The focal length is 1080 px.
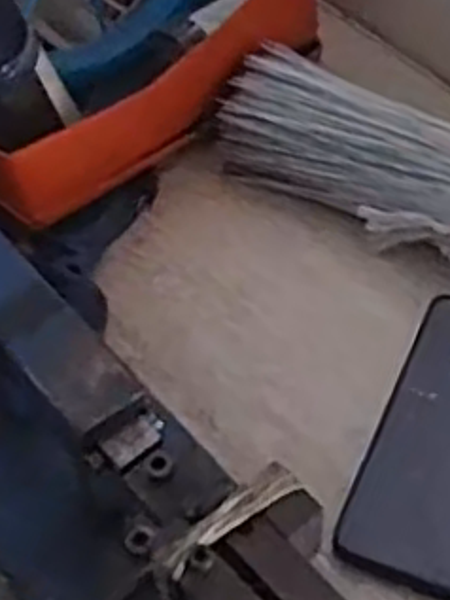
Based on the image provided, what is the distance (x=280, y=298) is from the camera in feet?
2.010

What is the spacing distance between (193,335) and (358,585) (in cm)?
16.8

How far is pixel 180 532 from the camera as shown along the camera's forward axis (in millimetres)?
357

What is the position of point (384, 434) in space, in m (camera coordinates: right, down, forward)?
(0.081, 0.068, 0.549)

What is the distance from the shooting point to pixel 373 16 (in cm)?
71.5

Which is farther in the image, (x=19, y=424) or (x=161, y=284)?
(x=161, y=284)

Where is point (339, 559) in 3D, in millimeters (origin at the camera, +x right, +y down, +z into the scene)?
(54, 120, 511)

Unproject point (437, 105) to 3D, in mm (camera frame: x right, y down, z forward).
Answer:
(143, -131, 710)

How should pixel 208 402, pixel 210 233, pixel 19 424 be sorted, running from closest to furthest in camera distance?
pixel 19 424
pixel 208 402
pixel 210 233

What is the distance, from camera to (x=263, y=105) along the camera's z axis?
2.084 feet

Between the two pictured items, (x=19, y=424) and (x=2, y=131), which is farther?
(x=2, y=131)

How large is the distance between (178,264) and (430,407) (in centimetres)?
17.2

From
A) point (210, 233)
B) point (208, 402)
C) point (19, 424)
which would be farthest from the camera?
point (210, 233)

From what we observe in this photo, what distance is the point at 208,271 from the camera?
0.628 metres

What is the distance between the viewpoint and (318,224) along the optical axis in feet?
2.075

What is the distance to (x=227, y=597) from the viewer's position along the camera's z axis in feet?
1.143

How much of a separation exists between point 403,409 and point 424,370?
0.026m

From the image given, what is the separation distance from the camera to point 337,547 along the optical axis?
516 millimetres

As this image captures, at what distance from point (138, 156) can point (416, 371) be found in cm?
20.6

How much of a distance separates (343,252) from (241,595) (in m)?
0.304

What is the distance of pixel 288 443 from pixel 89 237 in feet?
0.565

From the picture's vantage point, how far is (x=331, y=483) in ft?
1.755

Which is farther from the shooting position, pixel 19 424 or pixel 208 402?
pixel 208 402
